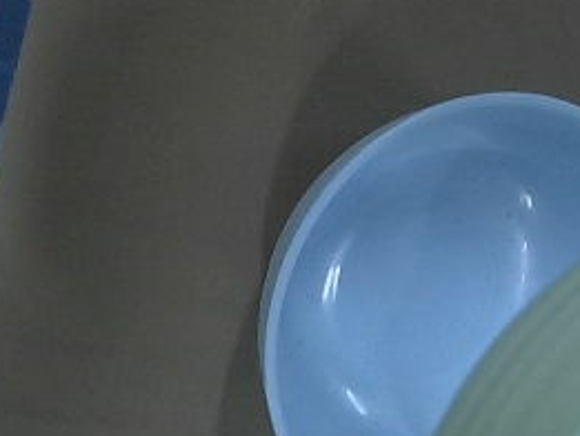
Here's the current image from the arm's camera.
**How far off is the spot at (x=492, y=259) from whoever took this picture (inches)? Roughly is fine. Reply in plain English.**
The depth is 13 inches.

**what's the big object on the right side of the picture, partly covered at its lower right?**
it's a shiny light blue bowl.

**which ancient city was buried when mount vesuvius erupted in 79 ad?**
pompeii was buried by the eruption, along with nearby towns like herculaneum.

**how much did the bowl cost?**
i can't tell its price from a photo.

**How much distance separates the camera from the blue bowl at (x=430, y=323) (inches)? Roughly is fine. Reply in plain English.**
It's about 13 inches away.

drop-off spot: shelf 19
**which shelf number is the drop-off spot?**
shelf 19

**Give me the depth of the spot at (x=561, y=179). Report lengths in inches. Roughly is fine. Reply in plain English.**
Somewhere near 12 inches.

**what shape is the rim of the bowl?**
round

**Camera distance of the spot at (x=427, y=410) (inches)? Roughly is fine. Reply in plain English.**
I'd say 13 inches.

